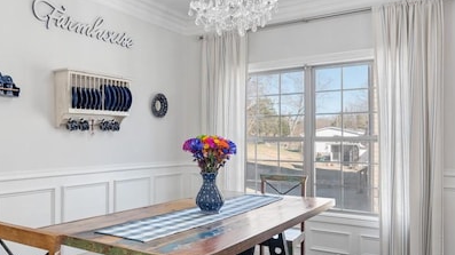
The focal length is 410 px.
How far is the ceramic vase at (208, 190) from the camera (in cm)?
264.1
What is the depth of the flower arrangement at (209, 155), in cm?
260.4
